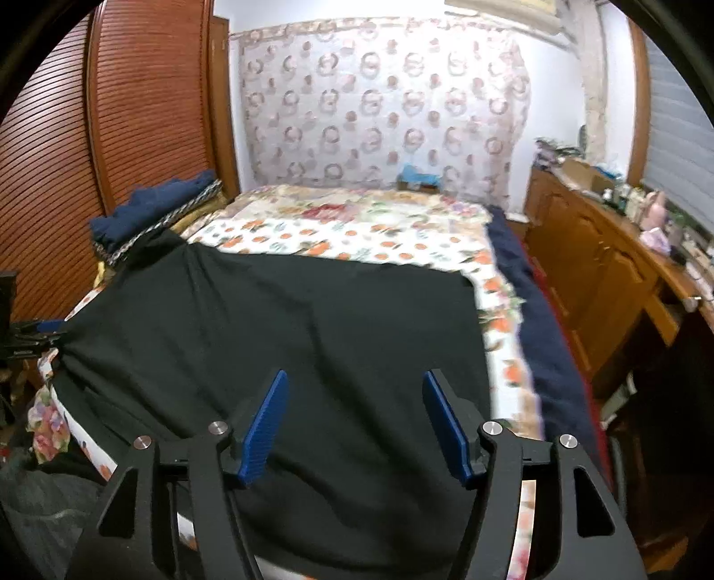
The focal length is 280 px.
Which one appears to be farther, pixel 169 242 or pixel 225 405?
pixel 169 242

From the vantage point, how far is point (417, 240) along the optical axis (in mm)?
419

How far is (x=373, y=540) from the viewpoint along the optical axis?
0.111 meters

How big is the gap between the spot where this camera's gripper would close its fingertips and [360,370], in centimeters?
8.1

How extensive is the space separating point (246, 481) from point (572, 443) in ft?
0.325

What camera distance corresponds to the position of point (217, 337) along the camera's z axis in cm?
25.6

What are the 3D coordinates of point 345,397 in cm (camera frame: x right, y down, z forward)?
(-0.7, 6.7, 19.4)

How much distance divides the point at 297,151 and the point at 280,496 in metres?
2.275

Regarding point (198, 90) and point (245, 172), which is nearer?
point (198, 90)

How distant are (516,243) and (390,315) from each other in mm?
992

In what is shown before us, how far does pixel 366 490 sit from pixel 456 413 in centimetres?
9.5

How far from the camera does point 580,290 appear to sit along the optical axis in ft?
3.437

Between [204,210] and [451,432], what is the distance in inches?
23.05

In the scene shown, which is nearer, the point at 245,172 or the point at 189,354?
the point at 189,354

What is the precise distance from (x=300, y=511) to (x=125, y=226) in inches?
19.90

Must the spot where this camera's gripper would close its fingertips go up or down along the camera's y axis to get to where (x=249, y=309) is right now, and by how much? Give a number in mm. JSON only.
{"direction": "up", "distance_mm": 31}

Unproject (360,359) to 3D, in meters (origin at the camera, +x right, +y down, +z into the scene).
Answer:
(0.003, 0.044, 0.218)

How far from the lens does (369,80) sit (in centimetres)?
148.9

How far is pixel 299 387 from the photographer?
21.0 cm

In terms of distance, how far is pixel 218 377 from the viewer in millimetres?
217

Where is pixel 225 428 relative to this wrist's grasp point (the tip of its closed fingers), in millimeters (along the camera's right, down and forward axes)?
(-41, 1, -57)

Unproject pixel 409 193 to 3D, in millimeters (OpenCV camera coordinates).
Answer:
(285, -584, 1370)

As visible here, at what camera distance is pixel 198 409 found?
188mm

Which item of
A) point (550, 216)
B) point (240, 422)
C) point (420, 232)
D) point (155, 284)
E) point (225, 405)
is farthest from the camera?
point (550, 216)

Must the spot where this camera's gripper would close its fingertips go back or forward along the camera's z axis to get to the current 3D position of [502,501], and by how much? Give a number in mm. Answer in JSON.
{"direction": "back", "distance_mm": 83}

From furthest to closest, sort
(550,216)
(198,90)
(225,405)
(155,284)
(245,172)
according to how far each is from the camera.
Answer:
(245,172), (550,216), (198,90), (155,284), (225,405)

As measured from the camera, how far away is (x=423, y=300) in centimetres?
28.0
